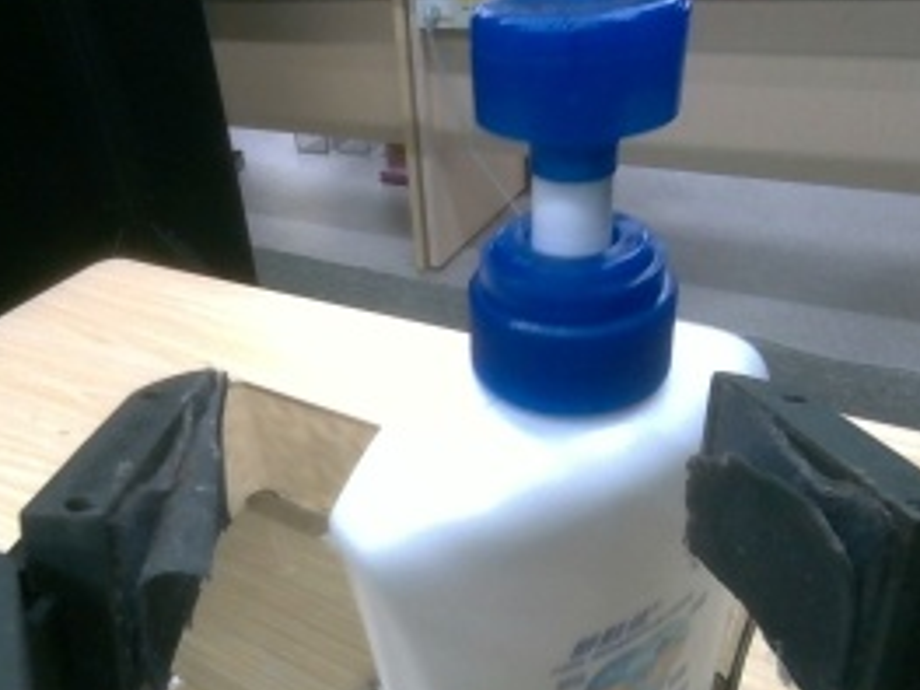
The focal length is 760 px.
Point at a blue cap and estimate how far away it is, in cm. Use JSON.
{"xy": [575, 36], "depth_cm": 10.4}
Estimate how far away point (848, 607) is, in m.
0.07
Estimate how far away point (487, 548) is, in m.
0.13
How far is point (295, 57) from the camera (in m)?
1.78
